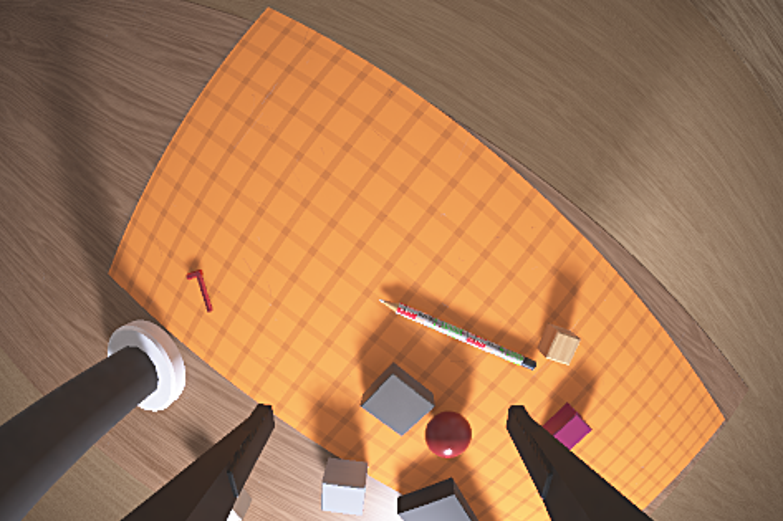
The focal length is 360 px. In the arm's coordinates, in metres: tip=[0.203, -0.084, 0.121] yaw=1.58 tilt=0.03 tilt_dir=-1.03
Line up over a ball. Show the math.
Ball: pixel (447, 434)
Going straight down, the gripper lands at: (396, 311)
Offset right in the picture ≈ 0.041 m
Offset up in the picture ≈ -0.089 m
Picture right, in the arm's axes = (cos(yaw), sin(yaw)) = (cos(1.58), sin(1.58)) = (-0.009, 1.000)
Picture up, in the arm's axes = (-sin(yaw), cos(yaw)) = (-1.000, -0.009)
Move = offset right × picture right + offset up × picture up = 0.041 × (-0.009, 1.000) + (-0.089) × (-1.000, -0.009) = (0.089, 0.042) m
Target = tip + move = (0.203, -0.084) + (0.089, 0.042) = (0.292, -0.042) m
Length of the move = √(0.089² + 0.042²) = 0.098 m
Already lined up (within 0.02 m)? 0.098 ≥ 0.02, so no
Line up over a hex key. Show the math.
Hex key: pixel (202, 288)
Going straight down, the gripper lands at: (396, 311)
Offset right in the picture ≈ -0.163 m
Offset up in the picture ≈ 0.018 m
Picture right, in the arm's axes = (cos(yaw), sin(yaw)) = (cos(1.58), sin(1.58)) = (-0.009, 1.000)
Picture up, in the arm's axes = (-sin(yaw), cos(yaw)) = (-1.000, -0.009)
Move = offset right × picture right + offset up × picture up = -0.163 × (-0.009, 1.000) + 0.018 × (-1.000, -0.009) = (-0.017, -0.163) m
Target = tip + move = (0.203, -0.084) + (-0.017, -0.163) = (0.186, -0.247) m
Length of the move = √((-0.017)² + (-0.163)²) = 0.164 m
Already lined up (within 0.02 m)? 0.164 ≥ 0.02, so no
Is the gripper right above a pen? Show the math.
Pen: pixel (461, 334)
Going straight down, the gripper lands at: (396, 311)
Offset right in the picture ≈ 0.050 m
Offset up in the picture ≈ -0.016 m
Picture right, in the arm's axes = (cos(yaw), sin(yaw)) = (cos(1.58), sin(1.58)) = (-0.009, 1.000)
Picture up, in the arm's axes = (-sin(yaw), cos(yaw)) = (-1.000, -0.009)
Move = offset right × picture right + offset up × picture up = 0.050 × (-0.009, 1.000) + (-0.016) × (-1.000, -0.009) = (0.016, 0.050) m
Target = tip + move = (0.203, -0.084) + (0.016, 0.050) = (0.219, -0.034) m
Length of the move = √(0.016² + 0.050²) = 0.052 m
Lined up (within 0.02 m)? 0.052 ≥ 0.02, so no
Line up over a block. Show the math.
Block: pixel (398, 399)
Going straight down, the gripper lands at: (396, 311)
Offset right in the picture ≈ 0.001 m
Offset up in the picture ≈ -0.065 m
Picture right, in the arm's axes = (cos(yaw), sin(yaw)) = (cos(1.58), sin(1.58)) = (-0.009, 1.000)
Picture up, in the arm's axes = (-sin(yaw), cos(yaw)) = (-1.000, -0.009)
Move = offset right × picture right + offset up × picture up = 0.001 × (-0.009, 1.000) + (-0.065) × (-1.000, -0.009) = (0.065, 0.002) m
Target = tip + move = (0.203, -0.084) + (0.065, 0.002) = (0.268, -0.082) m
Length of the move = √(0.065² + 0.002²) = 0.065 m
Already lined up (within 0.02 m)? 0.065 ≥ 0.02, so no
